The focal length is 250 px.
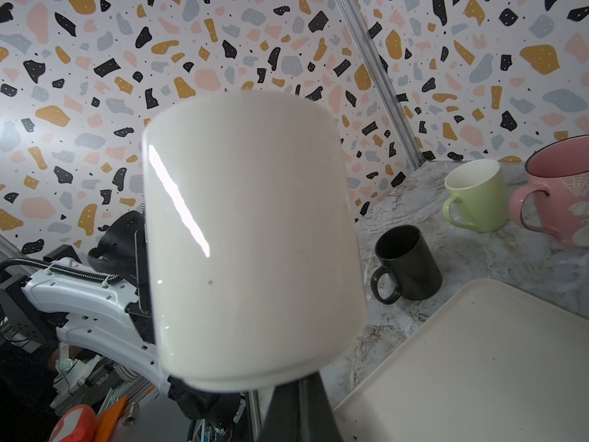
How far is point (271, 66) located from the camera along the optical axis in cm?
68.0

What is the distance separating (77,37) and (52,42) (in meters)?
0.050

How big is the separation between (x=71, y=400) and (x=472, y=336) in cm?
152.5

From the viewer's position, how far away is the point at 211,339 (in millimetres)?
70

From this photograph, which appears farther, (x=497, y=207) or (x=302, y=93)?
(x=302, y=93)

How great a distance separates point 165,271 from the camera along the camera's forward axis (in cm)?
7.8

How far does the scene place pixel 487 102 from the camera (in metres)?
0.537

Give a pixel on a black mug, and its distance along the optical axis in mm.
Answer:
(406, 264), 392 mm

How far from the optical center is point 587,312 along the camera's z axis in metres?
0.280

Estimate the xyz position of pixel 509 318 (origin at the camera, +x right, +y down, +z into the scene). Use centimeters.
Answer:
(28.3, 11.9, 32.2)

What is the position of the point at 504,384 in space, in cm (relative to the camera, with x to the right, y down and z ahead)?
(23.8, 17.2, 27.7)

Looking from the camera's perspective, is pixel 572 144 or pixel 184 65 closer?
pixel 572 144

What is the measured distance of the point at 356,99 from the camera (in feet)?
2.457

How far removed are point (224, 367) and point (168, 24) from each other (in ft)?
2.572

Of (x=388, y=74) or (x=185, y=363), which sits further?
(x=388, y=74)

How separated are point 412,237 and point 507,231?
0.158 meters

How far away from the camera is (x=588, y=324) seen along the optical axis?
0.264m

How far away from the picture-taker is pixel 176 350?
0.246 feet
